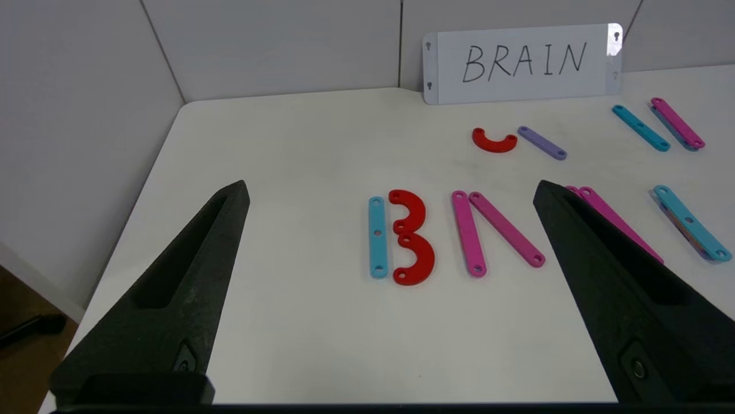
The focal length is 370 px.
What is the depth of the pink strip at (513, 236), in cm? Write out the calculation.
Physical size ≈ 12.4 cm
Edge pixels: (470, 193), (542, 265)
Apparent size = √((542 - 470)² + (265 - 193)²) = 102 px
Distance = focal length · physical size / apparent size = 370 · 12.4 / 102 = 45.0 cm
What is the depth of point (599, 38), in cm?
60.0
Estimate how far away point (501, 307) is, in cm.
38.4
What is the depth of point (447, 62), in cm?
60.7
